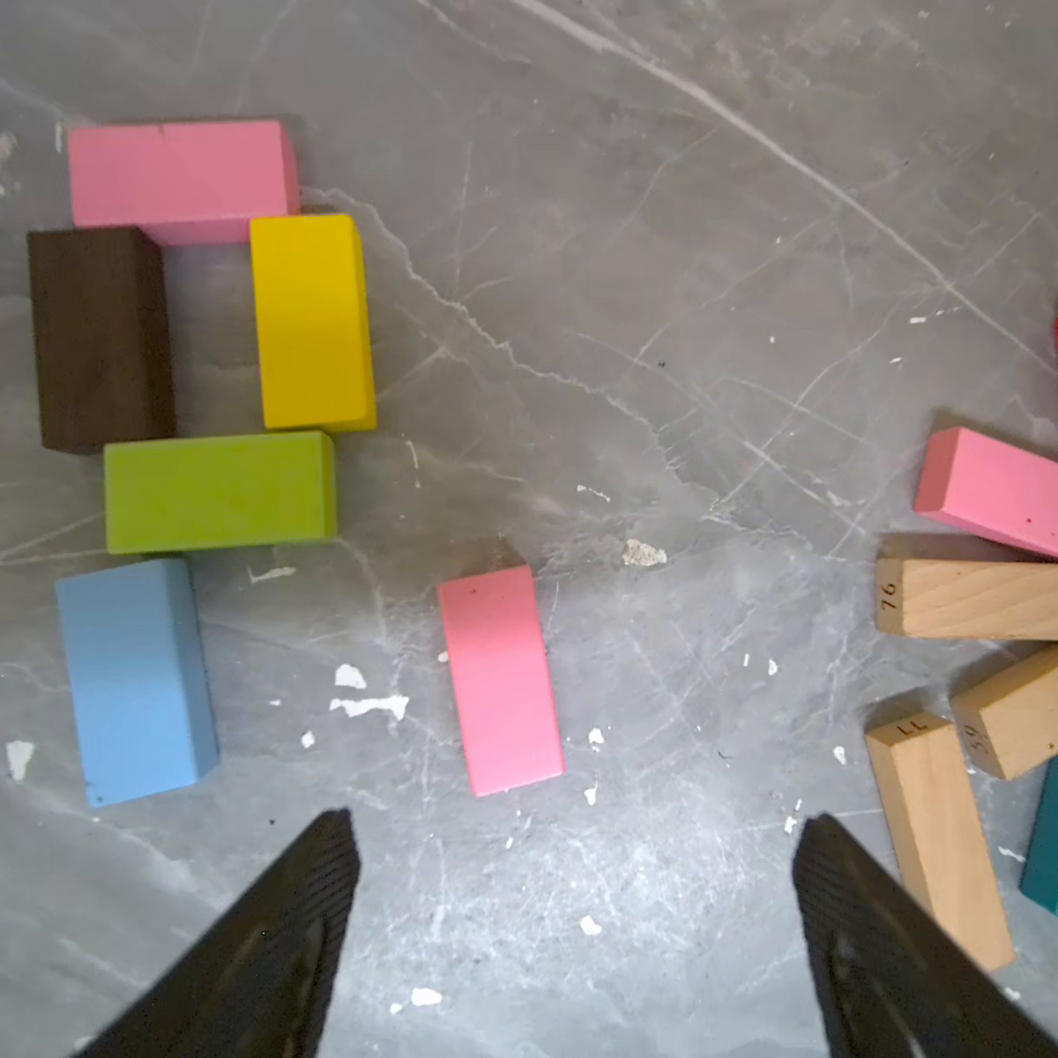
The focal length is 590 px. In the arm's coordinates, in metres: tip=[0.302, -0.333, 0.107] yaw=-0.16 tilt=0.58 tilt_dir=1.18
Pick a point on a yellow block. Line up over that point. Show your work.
Yellow block: at (315, 320)
Where the gripper would land: (525, 718)
Gap right in the image ≈ -0.064 m
Gap up in the image ≈ 0.111 m
Image right, in the arm's axes = (cos(yaw), sin(yaw)) = (cos(-0.16), sin(-0.16)) = (0.987, -0.159)
Image up, in the arm's axes = (-sin(yaw), cos(yaw)) = (0.159, 0.987)
Move = gap right × image right + gap up × image up = -0.064 × (0.987, -0.159) + 0.111 × (0.159, 0.987) = (-0.046, 0.120) m
Goal = tip + move = (0.302, -0.333) + (-0.046, 0.120) = (0.256, -0.213) m
Distance to move = √((-0.046)² + 0.120²) = 0.129 m
Lined up to begin with (within 0.02 m)? 0.129 ≥ 0.02, so no
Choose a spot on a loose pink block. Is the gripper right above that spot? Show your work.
Loose pink block: at (502, 677)
Where the gripper would land: (525, 718)
Gap right in the image ≈ -0.007 m
Gap up in the image ≈ 0.011 m
Image right, in the arm's axes = (cos(yaw), sin(yaw)) = (cos(-0.16), sin(-0.16)) = (0.987, -0.159)
Image up, in the arm's axes = (-sin(yaw), cos(yaw)) = (0.159, 0.987)
Move = gap right × image right + gap up × image up = -0.007 × (0.987, -0.159) + 0.011 × (0.159, 0.987) = (-0.005, 0.012) m
Goal = tip + move = (0.302, -0.333) + (-0.005, 0.012) = (0.297, -0.321) m
Distance to move = √((-0.005)² + 0.012²) = 0.013 m
Lined up (within 0.02 m)? 0.013 < 0.02, so yes
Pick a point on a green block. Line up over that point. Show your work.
Green block: at (218, 490)
Where the gripper would land: (525, 718)
Gap right in the image ≈ -0.089 m
Gap up in the image ≈ 0.063 m
Image right, in the arm's axes = (cos(yaw), sin(yaw)) = (cos(-0.16), sin(-0.16)) = (0.987, -0.159)
Image up, in the arm's axes = (-sin(yaw), cos(yaw)) = (0.159, 0.987)
Move = gap right × image right + gap up × image up = -0.089 × (0.987, -0.159) + 0.063 × (0.159, 0.987) = (-0.078, 0.076) m
Goal = tip + move = (0.302, -0.333) + (-0.078, 0.076) = (0.224, -0.257) m
Distance to move = √((-0.078)² + 0.076²) = 0.109 m
Lined up to begin with (within 0.02 m)? 0.109 ≥ 0.02, so no
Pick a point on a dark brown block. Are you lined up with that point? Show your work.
Dark brown block: at (99, 338)
Where the gripper would land: (525, 718)
Gap right in the image ≈ -0.123 m
Gap up in the image ≈ 0.104 m
Image right, in the arm's axes = (cos(yaw), sin(yaw)) = (cos(-0.16), sin(-0.16)) = (0.987, -0.159)
Image up, in the arm's axes = (-sin(yaw), cos(yaw)) = (0.159, 0.987)
Move = gap right × image right + gap up × image up = -0.123 × (0.987, -0.159) + 0.104 × (0.159, 0.987) = (-0.105, 0.122) m
Goal = tip + move = (0.302, -0.333) + (-0.105, 0.122) = (0.197, -0.211) m
Distance to move = √((-0.105)² + 0.122²) = 0.161 m
Lined up (within 0.02 m)? 0.161 ≥ 0.02, so no
